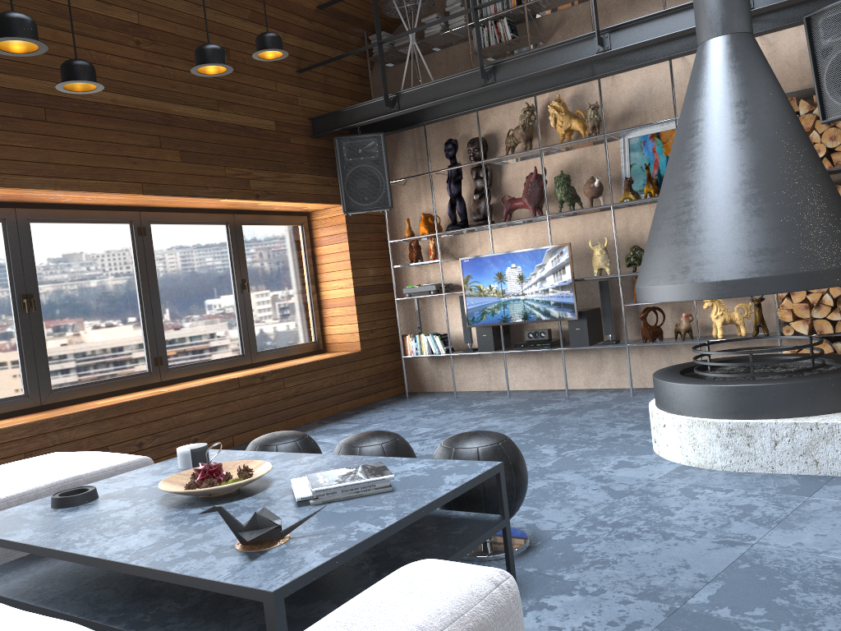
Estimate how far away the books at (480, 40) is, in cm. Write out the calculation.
Edges: (481, 25), (485, 47)
Real size: about 20.3 cm
Apparent size = sqrt((485 - 481)^2 + (47 - 25)^2) = 22 px
Focal length: about 730 px
Distance = focal length * real size / apparent size = 730 * 20.3 / 22 = 673.6 cm
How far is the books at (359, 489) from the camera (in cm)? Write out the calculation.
Edges: (292, 489), (390, 486)
Real size: about 32.7 cm
Apparent size = sqrt((390 - 292)^2 + (489 - 486)^2) = 98 px
Distance = focal length * real size / apparent size = 730 * 32.7 / 98 = 243.6 cm
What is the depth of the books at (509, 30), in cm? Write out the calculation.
Edges: (504, 17), (510, 40)
Real size: about 20.7 cm
Apparent size = sqrt((510 - 504)^2 + (40 - 17)^2) = 24 px
Distance = focal length * real size / apparent size = 730 * 20.7 / 24 = 629.6 cm
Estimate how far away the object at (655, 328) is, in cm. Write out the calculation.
Edges: (652, 305), (652, 343)
Real size: about 30.1 cm
Apparent size = 343 - 305 = 38 px
Distance = focal length * real size / apparent size = 730 * 30.1 / 38 = 578.2 cm
